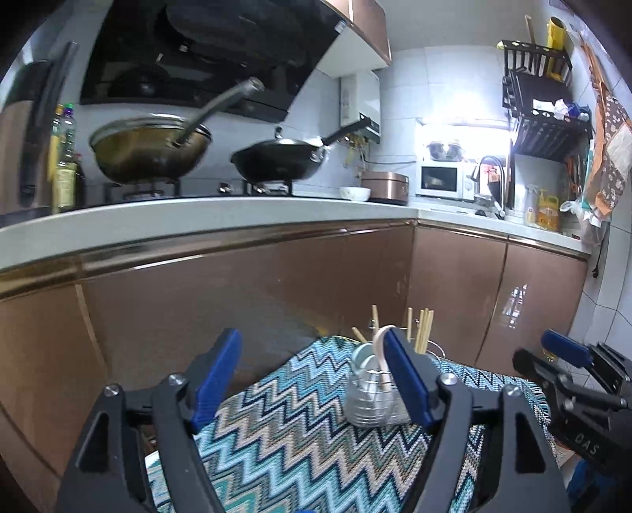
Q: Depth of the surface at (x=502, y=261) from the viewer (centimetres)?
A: Roughly 81 centimetres from the viewpoint.
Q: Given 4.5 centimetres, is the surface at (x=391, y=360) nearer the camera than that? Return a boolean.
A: false
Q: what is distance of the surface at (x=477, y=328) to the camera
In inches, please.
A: It's 36 inches away.
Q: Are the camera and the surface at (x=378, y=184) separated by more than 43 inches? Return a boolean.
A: true
